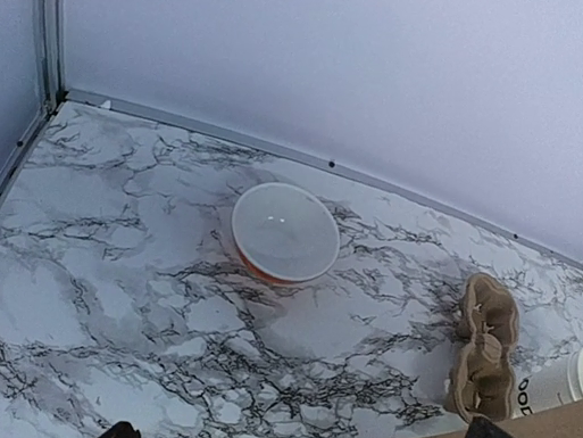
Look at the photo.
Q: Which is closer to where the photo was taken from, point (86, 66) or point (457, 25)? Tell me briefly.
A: Looks like point (457, 25).
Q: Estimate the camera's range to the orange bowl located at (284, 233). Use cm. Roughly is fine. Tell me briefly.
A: 43 centimetres, roughly.
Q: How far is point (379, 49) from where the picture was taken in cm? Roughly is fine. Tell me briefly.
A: Somewhere near 43 centimetres.
